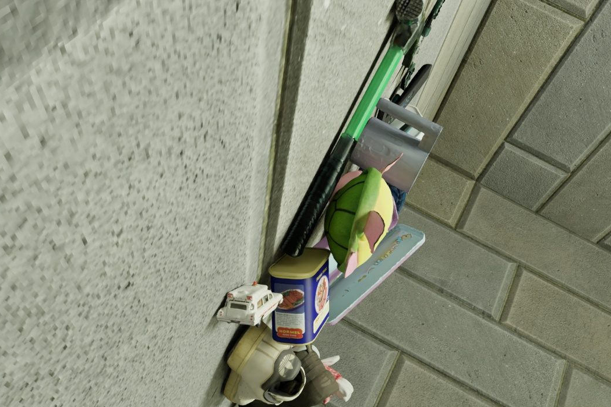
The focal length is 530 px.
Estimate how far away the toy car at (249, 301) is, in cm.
55.2
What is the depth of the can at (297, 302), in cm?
67.7
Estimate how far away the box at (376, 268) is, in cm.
80.9
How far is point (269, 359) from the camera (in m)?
0.701
